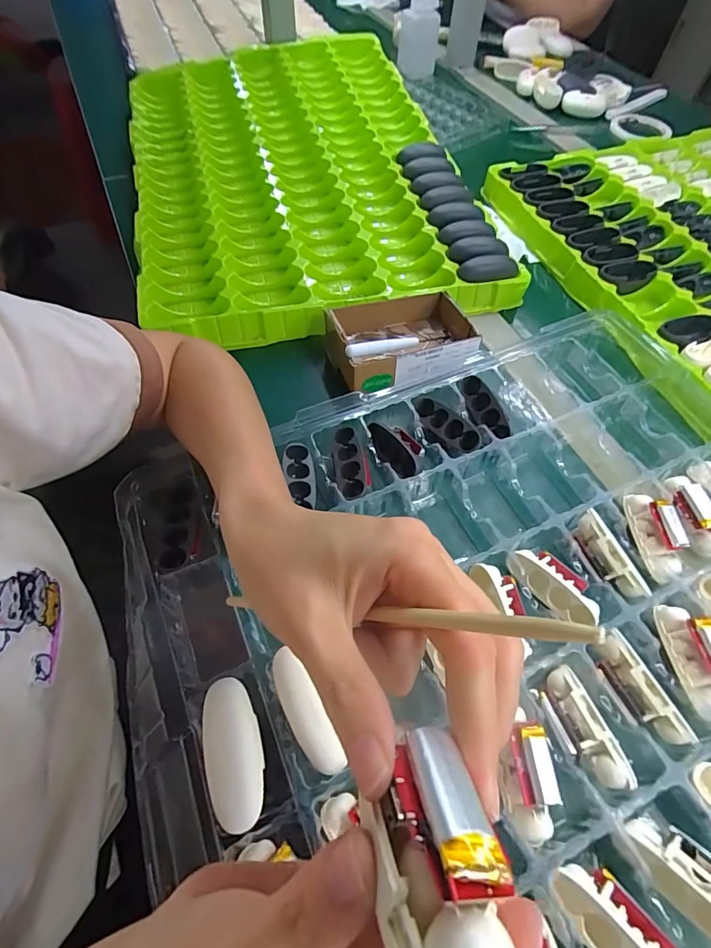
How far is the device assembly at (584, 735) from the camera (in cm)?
24.3
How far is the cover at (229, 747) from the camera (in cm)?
22.8
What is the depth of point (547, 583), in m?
0.284
